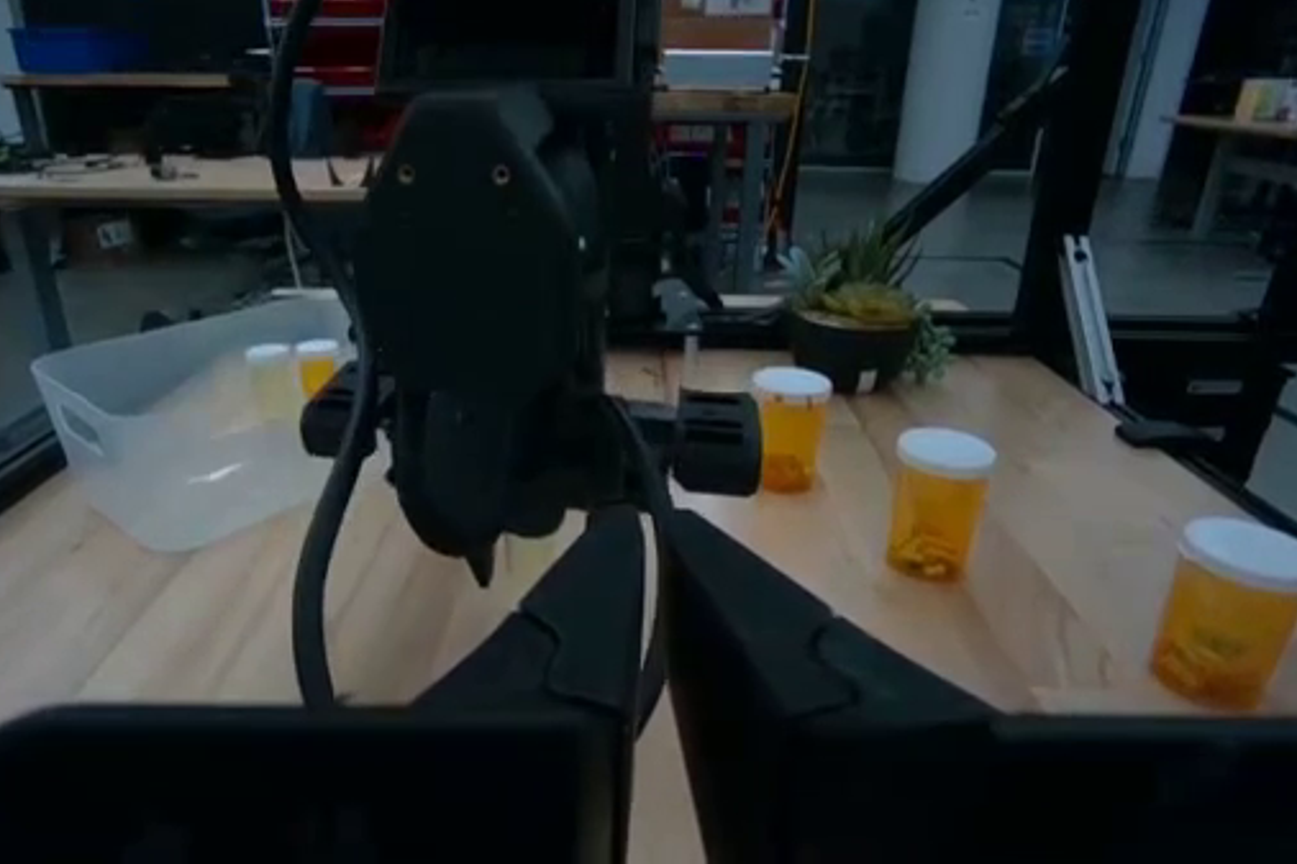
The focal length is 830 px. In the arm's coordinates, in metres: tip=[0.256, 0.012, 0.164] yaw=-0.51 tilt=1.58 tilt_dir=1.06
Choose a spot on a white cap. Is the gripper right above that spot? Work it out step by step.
White cap: pixel (1236, 547)
Going straight down, the gripper lands: below the image
Offset right in the image ≈ 0.251 m
Offset up in the image ≈ 0.192 m
Image right, in the arm's axes = (cos(yaw), sin(yaw)) = (cos(-0.51), sin(-0.51)) = (0.873, -0.488)
Image up, in the arm's axes = (-sin(yaw), cos(yaw)) = (0.488, 0.873)
Move = offset right × image right + offset up × image up = 0.251 × (0.873, -0.488) + 0.192 × (0.488, 0.873) = (0.313, 0.045) m
Goal = tip + move = (0.256, 0.012) + (0.313, 0.045) = (0.569, 0.057) m
Distance to move = √(0.313² + 0.045²) = 0.316 m
Lined up (within 0.02 m)? 0.316 ≥ 0.02, so no
